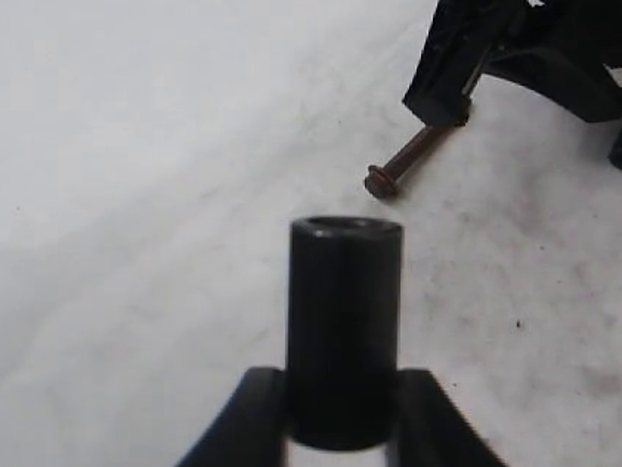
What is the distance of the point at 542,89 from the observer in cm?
30.1

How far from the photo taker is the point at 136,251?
16.67 inches

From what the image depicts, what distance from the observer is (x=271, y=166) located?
16.44 inches

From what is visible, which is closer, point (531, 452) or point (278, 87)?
point (531, 452)

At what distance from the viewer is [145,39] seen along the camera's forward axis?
52.2 cm

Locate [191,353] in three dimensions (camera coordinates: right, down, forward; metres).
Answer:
(-0.061, 0.061, 0.374)

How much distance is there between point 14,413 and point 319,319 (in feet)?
1.120

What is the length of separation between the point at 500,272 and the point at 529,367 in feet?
0.154

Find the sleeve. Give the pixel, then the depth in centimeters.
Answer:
(346, 328), 10.8 centimeters

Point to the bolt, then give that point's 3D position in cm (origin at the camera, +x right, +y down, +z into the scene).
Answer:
(408, 164), at (5.0, -3.5, 37.0)

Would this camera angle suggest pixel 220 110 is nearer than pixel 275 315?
No

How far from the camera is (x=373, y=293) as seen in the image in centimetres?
10.7

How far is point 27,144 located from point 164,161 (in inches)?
4.82

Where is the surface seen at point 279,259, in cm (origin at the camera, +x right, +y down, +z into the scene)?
(-1.6, 1.4, 38.2)

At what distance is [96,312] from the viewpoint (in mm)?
412

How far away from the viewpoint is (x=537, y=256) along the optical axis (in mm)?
329

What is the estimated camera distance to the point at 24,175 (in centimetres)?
49.6

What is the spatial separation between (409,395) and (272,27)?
407mm

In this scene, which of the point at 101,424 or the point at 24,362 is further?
the point at 24,362
